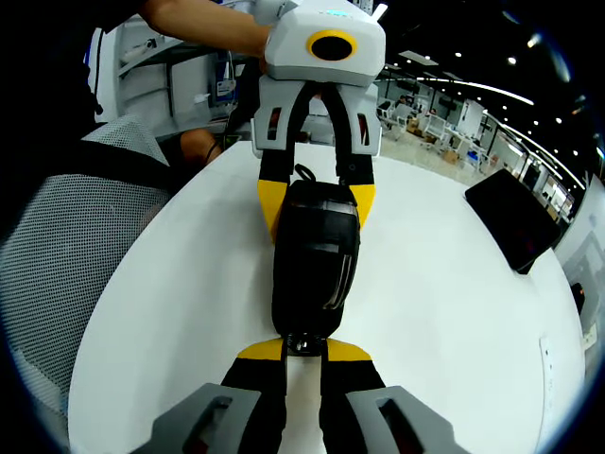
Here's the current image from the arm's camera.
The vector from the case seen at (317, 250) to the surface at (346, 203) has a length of 0.03m.
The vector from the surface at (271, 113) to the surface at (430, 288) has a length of 0.21m.
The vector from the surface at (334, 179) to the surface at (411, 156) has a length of 2.93m.
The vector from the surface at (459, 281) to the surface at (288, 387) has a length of 0.21m.
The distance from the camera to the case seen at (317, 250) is 0.10m.
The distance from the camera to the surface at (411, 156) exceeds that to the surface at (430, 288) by 2.34m.
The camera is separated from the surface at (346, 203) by 0.10m.
